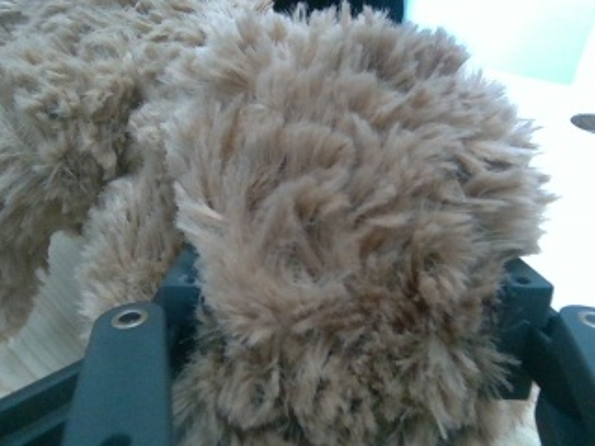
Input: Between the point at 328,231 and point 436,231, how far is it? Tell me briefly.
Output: It comes to 1.9 centimetres.
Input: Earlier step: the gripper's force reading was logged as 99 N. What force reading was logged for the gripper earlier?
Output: 99 N
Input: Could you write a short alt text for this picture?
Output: A fluffy tan-brown item sits between the dark jaws of a gripper in a close-up view.
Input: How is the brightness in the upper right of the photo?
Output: It is very bright and looks washed out.
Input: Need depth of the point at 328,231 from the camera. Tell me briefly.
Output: Approximately 7.2 centimetres.
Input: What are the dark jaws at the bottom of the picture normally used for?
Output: They are normally used to grasp and hold objects.
